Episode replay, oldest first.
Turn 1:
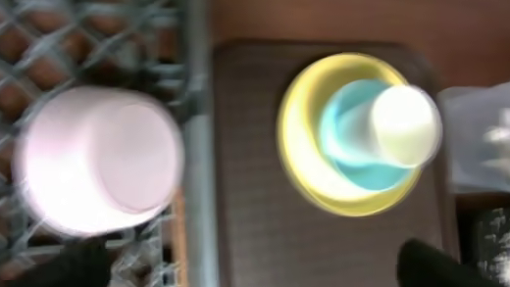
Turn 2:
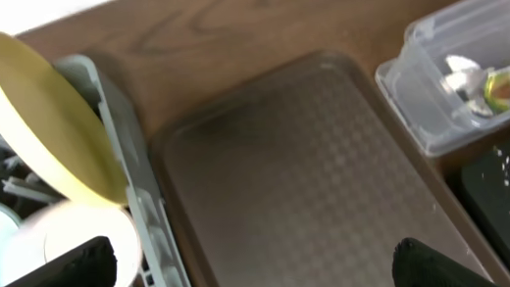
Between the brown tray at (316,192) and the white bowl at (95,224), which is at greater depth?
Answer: The brown tray
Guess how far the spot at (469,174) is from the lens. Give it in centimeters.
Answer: 39.1 cm
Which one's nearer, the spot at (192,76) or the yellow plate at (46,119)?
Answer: The yellow plate at (46,119)
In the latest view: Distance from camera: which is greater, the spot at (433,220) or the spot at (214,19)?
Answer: The spot at (214,19)
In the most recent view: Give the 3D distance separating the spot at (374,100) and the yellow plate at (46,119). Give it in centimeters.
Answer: 37.3 cm
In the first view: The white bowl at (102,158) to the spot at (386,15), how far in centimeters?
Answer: 38.4 cm
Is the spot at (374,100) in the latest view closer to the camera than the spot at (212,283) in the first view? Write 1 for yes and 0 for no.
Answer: 0
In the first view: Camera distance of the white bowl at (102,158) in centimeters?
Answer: 21.1 cm
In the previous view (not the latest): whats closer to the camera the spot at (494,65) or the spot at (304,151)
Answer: The spot at (304,151)
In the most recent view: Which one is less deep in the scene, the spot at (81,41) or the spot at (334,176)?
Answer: The spot at (334,176)
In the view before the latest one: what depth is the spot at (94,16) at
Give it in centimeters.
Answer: 30.9 cm
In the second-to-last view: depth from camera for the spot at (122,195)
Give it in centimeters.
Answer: 22.1 cm
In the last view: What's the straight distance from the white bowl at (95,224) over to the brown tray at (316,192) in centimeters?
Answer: 24.3 cm
